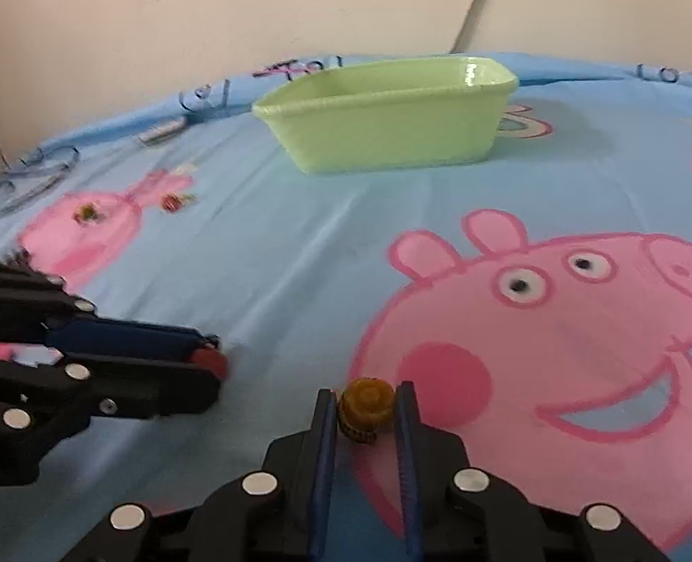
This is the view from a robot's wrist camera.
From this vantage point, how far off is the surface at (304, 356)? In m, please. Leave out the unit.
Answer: 0.153
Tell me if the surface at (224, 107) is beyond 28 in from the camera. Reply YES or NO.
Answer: NO.
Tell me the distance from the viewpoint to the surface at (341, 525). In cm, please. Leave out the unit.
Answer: 10.3
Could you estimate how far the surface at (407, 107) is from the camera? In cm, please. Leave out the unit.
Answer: 23.3
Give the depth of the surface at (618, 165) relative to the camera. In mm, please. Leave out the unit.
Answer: 231
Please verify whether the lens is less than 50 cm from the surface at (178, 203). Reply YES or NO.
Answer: YES.
